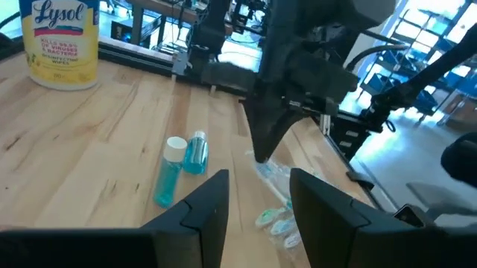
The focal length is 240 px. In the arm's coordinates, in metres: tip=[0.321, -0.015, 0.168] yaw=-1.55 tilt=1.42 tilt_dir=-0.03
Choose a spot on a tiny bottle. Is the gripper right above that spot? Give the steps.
Tiny bottle: pixel (176, 144)
Spot straight below the gripper: below the image
Error right in the image ≈ -0.056 m
Error up in the image ≈ 0.140 m
Image right, in the arm's axes = (cos(yaw), sin(yaw)) = (cos(-1.55), sin(-1.55)) = (0.021, -1.000)
Image up, in the arm's axes = (-sin(yaw), cos(yaw)) = (1.000, 0.021)
Move = error right × image right + error up × image up = -0.056 × (0.021, -1.000) + 0.140 × (1.000, 0.021) = (0.139, 0.059) m
Goal = tip + move = (0.321, -0.015) + (0.139, 0.059) = (0.460, 0.044) m
Length of the move = √(0.139² + 0.059²) = 0.151 m
Lined up (within 0.02 m)? 0.151 ≥ 0.02, so no
